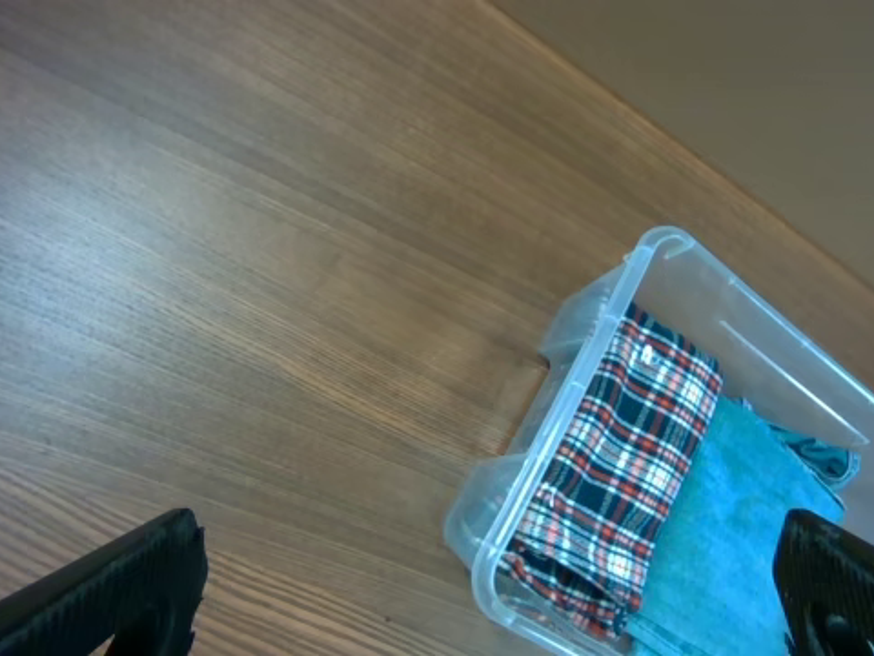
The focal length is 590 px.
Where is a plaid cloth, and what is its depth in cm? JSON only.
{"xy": [579, 549], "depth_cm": 41.3}
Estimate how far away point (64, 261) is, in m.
0.387
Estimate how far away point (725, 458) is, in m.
0.496
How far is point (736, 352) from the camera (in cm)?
47.5
